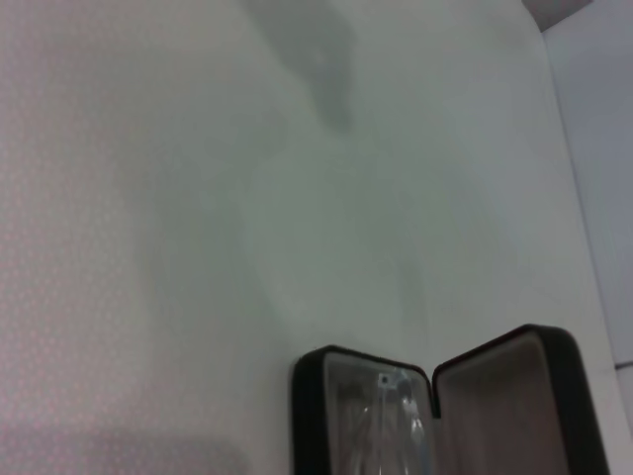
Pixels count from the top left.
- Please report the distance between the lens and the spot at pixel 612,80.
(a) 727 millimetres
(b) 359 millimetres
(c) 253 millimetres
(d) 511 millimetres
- d
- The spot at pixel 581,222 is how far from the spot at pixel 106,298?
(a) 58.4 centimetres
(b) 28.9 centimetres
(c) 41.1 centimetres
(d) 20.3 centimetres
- c
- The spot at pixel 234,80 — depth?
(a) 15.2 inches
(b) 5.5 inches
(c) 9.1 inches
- c
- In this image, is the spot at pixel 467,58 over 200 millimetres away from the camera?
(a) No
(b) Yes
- b
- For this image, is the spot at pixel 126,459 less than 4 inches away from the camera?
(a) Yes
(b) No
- b
